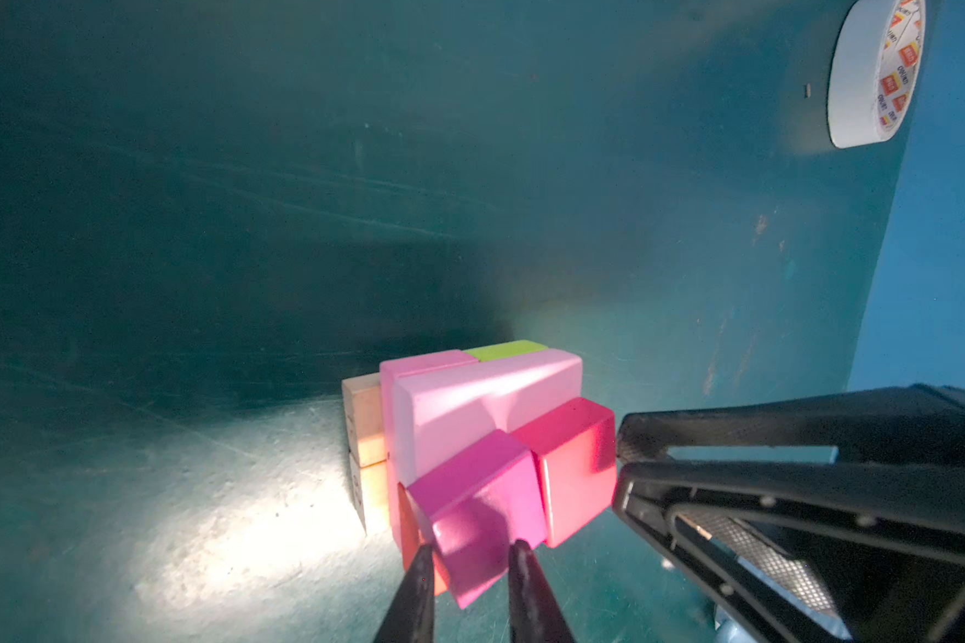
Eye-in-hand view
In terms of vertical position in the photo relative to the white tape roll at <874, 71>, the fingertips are further down.
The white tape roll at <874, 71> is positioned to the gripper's right.
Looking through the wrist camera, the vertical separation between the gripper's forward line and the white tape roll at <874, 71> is 12.8 centimeters up.
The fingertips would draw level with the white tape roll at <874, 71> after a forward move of 22.9 centimeters.
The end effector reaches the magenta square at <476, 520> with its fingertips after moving 0.2 centimeters right, 1.0 centimeters up and 0.2 centimeters forward.
